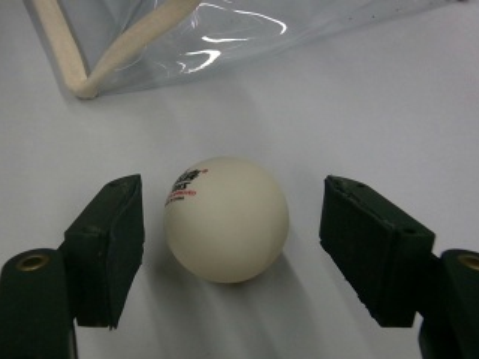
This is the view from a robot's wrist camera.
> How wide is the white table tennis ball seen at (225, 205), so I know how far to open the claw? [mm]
36 millimeters
